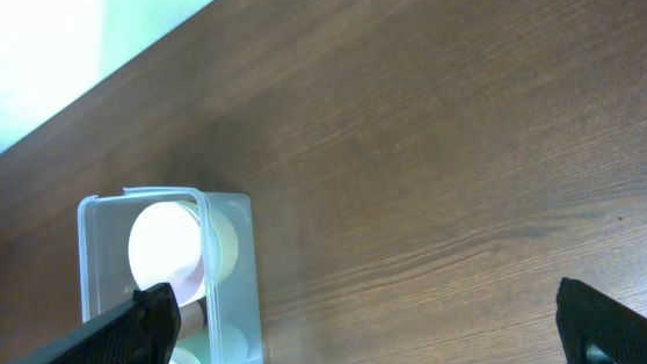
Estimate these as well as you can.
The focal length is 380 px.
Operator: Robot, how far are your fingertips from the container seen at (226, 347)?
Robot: About 37.4 centimetres
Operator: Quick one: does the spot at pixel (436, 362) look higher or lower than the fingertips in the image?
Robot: Lower
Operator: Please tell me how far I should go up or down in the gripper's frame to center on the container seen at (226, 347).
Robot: Down: 27.4 centimetres
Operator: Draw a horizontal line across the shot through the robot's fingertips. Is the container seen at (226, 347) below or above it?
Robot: Below
